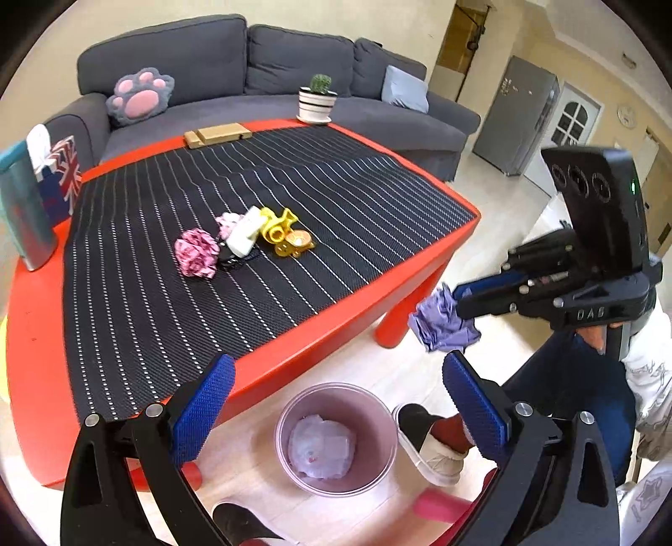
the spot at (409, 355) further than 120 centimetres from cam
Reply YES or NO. NO
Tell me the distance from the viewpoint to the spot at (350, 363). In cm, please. Around 69.2 centimetres.
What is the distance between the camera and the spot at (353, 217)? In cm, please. It's 30.9 centimetres away.
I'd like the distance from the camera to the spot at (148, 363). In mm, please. Estimated at 145 millimetres.
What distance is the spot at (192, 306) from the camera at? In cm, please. Estimated at 18.5 centimetres.
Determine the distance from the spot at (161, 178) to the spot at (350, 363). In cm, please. Around 62.2 centimetres, point to point.
